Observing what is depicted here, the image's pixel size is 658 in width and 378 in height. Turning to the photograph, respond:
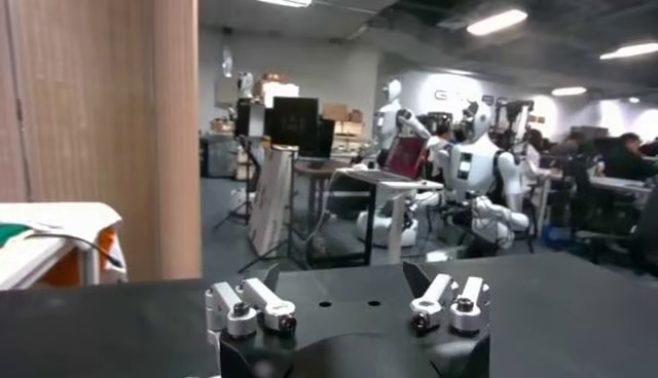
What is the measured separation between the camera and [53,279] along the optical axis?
3.205ft

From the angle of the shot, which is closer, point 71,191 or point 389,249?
point 71,191

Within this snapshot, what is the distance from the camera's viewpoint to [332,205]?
14.106 ft

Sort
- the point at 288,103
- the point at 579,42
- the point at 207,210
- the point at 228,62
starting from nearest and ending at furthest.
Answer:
the point at 288,103 → the point at 207,210 → the point at 579,42 → the point at 228,62

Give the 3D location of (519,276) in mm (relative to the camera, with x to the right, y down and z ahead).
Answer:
(384, 174, 677)

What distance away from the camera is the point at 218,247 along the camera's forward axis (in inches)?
116.65

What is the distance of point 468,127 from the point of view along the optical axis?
200.2 cm

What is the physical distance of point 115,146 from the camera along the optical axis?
160.6 cm

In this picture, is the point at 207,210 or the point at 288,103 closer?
the point at 288,103

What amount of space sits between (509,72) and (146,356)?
758.7 centimetres

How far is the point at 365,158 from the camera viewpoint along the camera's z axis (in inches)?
130.95

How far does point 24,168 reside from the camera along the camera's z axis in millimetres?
1384

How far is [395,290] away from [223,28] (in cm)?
760.0

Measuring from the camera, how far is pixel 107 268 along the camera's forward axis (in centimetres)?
106.2

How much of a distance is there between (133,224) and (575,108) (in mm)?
7234

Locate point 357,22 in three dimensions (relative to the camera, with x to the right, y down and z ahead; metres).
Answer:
(0.567, -3.453, 6.895)

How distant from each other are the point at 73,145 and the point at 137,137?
0.27 metres

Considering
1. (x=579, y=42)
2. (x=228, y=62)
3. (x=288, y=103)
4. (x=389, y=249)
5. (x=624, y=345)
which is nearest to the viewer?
(x=624, y=345)

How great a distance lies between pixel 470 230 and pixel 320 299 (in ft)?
6.07

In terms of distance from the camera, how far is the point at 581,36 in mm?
5918

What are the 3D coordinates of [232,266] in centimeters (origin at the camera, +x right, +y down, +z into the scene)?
(-74.5, 58.5, 259.9)

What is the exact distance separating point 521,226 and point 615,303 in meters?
1.33

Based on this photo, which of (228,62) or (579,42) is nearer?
(579,42)
